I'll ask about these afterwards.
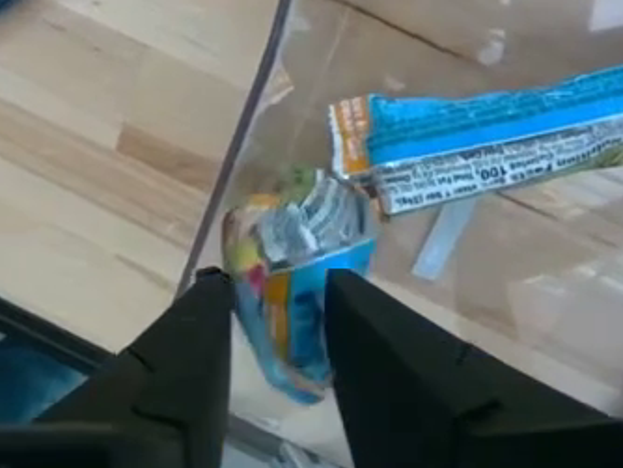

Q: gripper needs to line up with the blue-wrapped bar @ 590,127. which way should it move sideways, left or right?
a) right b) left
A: a)
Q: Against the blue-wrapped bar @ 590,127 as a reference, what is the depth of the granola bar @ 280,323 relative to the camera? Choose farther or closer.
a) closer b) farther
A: a)
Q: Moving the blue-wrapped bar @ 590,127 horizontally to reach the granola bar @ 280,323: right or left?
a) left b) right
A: a)
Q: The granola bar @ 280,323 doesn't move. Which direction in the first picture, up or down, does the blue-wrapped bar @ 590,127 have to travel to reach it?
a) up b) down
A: b)
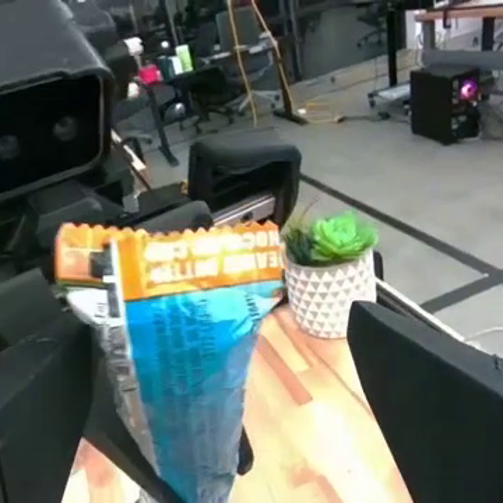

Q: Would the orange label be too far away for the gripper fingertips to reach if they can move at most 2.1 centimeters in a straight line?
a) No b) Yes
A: b)
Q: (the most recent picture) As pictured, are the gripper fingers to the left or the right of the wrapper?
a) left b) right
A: b)
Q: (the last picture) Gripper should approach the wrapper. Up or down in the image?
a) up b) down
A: a)
